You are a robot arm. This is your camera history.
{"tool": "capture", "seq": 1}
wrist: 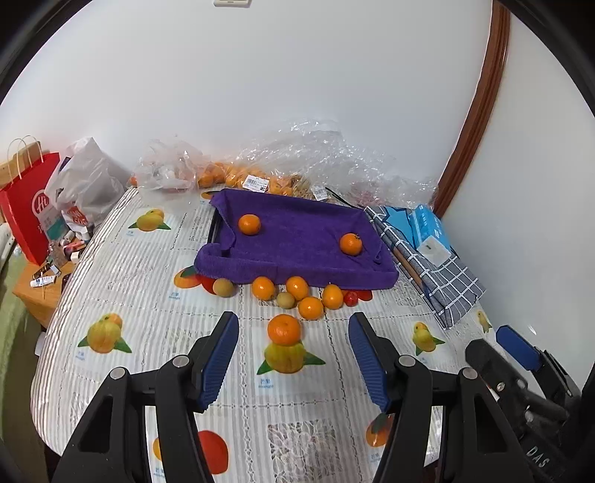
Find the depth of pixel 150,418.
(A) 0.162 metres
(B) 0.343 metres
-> A
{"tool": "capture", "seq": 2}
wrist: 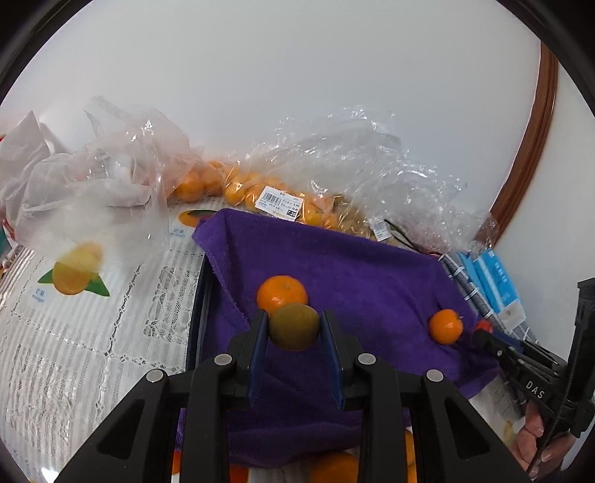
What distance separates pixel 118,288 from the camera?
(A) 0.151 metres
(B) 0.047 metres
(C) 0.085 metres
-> A
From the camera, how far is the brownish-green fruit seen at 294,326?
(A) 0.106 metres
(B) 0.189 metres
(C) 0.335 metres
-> A
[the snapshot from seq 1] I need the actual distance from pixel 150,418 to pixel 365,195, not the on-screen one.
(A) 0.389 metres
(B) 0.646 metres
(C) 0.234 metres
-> B
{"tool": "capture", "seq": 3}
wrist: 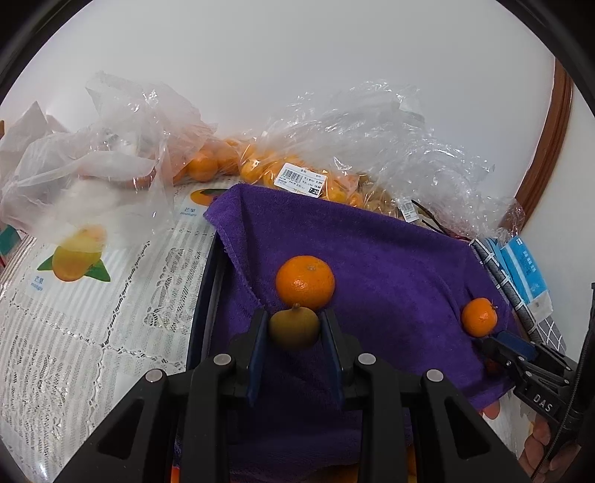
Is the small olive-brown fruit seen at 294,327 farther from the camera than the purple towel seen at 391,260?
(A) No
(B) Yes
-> A
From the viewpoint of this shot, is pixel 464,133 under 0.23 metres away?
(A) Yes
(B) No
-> B
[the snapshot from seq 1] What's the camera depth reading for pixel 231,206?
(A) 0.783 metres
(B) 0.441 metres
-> B
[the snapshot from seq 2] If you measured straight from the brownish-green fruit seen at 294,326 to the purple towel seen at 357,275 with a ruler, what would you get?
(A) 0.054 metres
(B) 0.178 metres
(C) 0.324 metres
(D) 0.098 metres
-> B
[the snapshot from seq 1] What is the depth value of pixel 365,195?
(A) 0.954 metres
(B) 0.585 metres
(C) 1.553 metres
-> B
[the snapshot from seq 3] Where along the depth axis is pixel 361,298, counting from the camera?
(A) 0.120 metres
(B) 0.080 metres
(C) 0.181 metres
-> C
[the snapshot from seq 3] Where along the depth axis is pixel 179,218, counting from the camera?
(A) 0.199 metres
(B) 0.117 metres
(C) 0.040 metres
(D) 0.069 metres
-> A
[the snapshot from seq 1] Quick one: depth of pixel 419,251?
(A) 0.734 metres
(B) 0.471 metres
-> B
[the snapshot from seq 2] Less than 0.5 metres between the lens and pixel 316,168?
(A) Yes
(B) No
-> A
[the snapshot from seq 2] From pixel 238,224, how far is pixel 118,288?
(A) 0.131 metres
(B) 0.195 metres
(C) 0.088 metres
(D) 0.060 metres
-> A
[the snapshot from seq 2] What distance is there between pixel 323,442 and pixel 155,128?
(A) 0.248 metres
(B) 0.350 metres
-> A
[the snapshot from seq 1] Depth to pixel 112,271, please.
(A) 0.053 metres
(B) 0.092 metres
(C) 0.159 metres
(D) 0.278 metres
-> D
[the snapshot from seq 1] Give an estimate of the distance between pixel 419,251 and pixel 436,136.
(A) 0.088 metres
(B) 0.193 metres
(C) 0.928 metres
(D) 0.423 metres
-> D
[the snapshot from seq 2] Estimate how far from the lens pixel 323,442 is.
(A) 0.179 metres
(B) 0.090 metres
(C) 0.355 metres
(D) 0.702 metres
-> B
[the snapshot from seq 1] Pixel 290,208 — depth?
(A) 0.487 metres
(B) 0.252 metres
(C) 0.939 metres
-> A
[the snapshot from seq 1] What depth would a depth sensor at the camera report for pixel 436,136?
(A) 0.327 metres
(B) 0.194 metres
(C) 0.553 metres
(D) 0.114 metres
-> C
